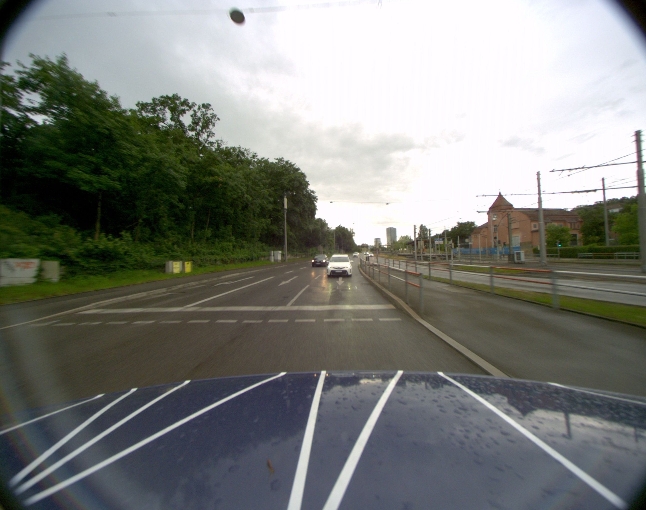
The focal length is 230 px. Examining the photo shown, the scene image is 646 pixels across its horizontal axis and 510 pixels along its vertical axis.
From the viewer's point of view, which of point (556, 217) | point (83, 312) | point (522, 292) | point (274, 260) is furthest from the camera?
point (556, 217)

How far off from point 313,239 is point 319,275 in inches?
1529

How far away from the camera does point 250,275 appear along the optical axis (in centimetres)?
1920

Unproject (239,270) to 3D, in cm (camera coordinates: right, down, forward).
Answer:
(-859, 127, 2295)

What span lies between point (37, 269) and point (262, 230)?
3155 cm

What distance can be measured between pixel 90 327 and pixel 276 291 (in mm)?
6022

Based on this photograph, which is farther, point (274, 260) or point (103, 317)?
point (274, 260)

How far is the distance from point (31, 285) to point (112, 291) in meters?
3.15

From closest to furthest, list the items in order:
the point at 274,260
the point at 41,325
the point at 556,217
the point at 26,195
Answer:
the point at 41,325 → the point at 26,195 → the point at 274,260 → the point at 556,217

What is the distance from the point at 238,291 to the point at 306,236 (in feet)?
154

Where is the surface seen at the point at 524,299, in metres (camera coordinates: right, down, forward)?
(6.52, 1.36, 7.37)

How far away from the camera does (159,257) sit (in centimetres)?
1715

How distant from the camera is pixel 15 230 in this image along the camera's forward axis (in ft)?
39.7

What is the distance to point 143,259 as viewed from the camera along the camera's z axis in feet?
50.0

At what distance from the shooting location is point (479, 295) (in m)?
8.27

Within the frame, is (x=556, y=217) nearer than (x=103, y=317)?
No

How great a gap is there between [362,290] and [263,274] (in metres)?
11.2

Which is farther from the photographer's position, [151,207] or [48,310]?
[151,207]

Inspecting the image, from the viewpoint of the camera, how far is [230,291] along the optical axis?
36.7ft

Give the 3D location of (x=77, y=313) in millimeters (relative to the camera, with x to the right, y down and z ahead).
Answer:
(-7781, 1762, 7141)

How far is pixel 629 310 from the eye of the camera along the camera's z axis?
18.5ft

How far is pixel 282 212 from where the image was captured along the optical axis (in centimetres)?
4330

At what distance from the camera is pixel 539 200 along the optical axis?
22.1 metres
